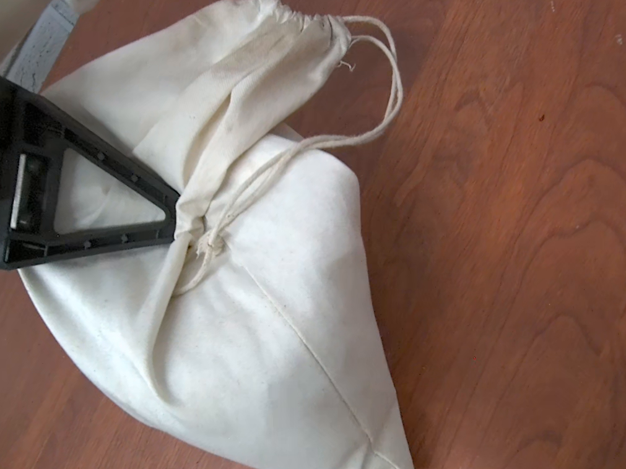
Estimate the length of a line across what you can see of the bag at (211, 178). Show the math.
Actual span ~ 18.8 cm
Edge pixels: (205, 7), (221, 455)
Apparent span = sqrt((221 - 205)**2 + (455 - 7)**2) = 448 px
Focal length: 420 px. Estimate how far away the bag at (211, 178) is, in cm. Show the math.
Depth = focal length * actual span / apparent span = 420 * 18.8 / 448 = 17.6 cm
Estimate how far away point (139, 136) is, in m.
0.184
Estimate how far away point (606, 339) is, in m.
0.183
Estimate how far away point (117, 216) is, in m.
0.182
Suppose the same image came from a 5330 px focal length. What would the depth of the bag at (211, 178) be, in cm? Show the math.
Depth = focal length * actual span / apparent span = 5330 * 18.8 / 448 = 223.7 cm
